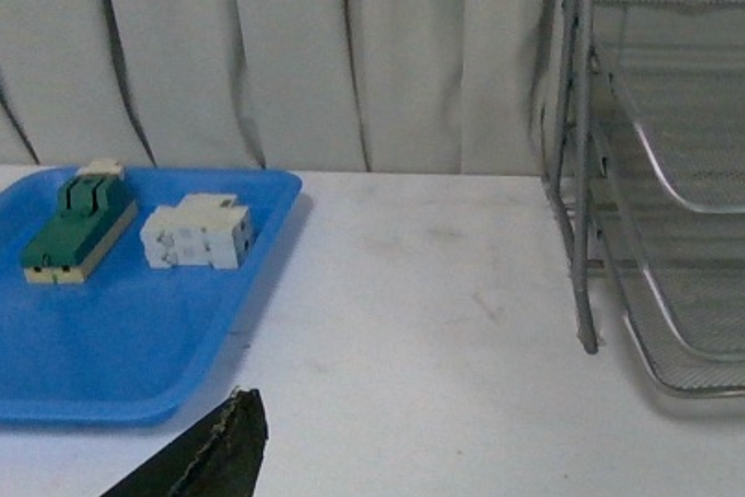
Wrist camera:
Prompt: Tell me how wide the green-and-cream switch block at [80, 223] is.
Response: Around 0.053 meters

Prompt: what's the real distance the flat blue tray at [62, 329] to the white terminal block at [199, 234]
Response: Around 0.116 meters

